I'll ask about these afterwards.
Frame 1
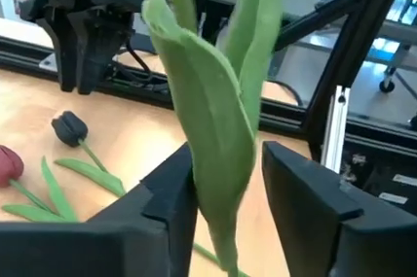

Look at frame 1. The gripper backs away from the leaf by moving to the right.
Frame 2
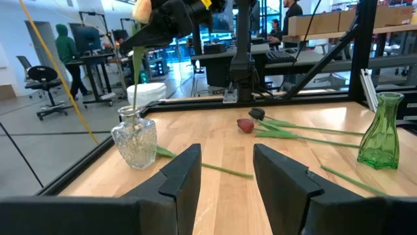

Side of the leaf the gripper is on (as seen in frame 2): left
